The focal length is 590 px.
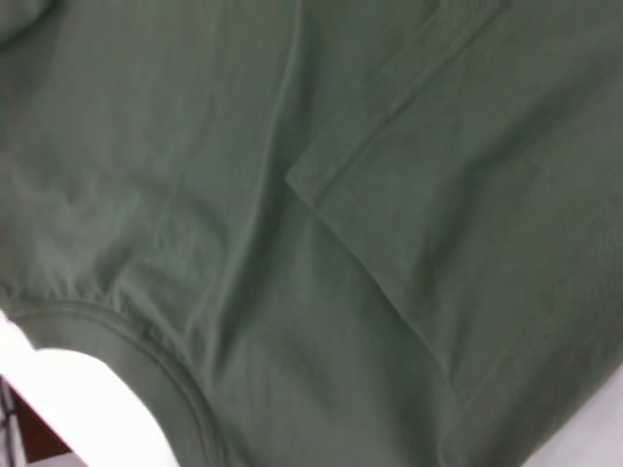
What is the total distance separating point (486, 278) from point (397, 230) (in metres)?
0.039

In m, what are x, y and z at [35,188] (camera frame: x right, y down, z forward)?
(-0.169, -0.028, 0.357)

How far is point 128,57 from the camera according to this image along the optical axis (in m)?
0.332

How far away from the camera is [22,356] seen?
0.366 metres

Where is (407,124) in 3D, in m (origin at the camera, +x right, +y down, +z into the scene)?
(0.037, -0.046, 0.242)

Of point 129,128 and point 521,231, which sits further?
point 129,128

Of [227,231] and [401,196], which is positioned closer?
[401,196]

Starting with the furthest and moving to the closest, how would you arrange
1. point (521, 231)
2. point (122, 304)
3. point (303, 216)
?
point (122, 304), point (303, 216), point (521, 231)

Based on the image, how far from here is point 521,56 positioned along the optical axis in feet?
0.722

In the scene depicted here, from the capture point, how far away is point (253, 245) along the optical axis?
27.3 centimetres

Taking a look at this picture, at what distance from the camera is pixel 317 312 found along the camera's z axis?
253 millimetres

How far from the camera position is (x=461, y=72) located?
23.2cm

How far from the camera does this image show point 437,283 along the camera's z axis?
23.0 cm

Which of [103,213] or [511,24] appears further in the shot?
[103,213]

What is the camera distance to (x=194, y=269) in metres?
0.287

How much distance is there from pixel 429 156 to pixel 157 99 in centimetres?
16.0

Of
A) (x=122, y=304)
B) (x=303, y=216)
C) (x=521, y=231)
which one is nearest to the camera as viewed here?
(x=521, y=231)

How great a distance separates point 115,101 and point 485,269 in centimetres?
22.8

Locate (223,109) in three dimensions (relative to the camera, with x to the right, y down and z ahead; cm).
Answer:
(-4.6, -6.2, 29.2)

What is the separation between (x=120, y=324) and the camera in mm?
310

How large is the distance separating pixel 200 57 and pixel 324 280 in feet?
0.447

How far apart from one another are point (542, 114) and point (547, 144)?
11 millimetres

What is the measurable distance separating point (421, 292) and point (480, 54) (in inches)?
3.72
